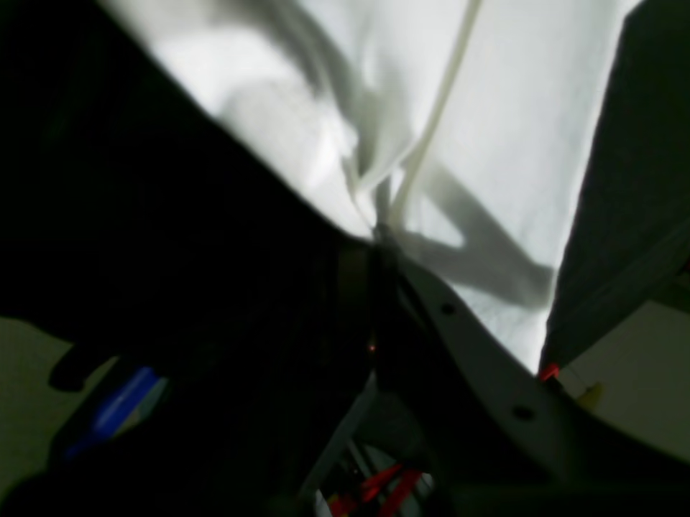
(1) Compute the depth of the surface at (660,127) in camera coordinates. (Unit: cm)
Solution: About 20.1 centimeters.
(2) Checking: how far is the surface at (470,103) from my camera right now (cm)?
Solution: About 12.1 centimeters.
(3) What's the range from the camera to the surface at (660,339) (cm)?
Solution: About 144.1 centimeters.
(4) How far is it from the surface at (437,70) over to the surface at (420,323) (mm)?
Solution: About 75 millimeters.
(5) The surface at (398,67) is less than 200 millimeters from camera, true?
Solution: Yes.
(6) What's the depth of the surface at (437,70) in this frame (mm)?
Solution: About 112 millimeters.
